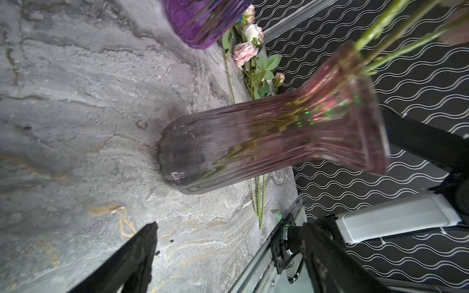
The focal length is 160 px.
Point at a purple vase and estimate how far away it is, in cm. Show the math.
Position in the image: (227, 144)
Edge pixels: (169, 183), (376, 103)
Span in pixels = √((376 − 169)² + (183 − 103)²) = 222 px
Real span ≈ 19.9 cm
Depth = focal length × real span ÷ span in pixels = 160 × 19.9 ÷ 222 = 14.3 cm
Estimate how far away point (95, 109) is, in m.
0.165
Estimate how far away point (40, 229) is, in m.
0.120
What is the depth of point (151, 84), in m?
0.224
